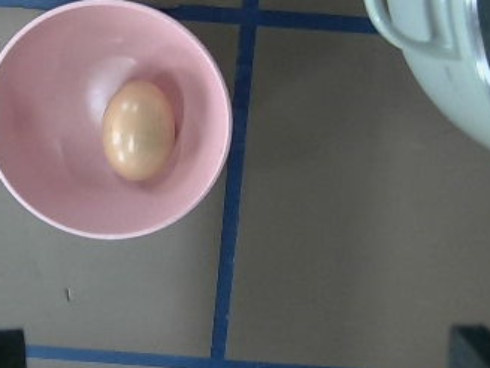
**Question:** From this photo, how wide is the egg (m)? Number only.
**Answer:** 0.04

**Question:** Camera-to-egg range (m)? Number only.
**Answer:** 0.40

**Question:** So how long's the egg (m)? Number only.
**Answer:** 0.06

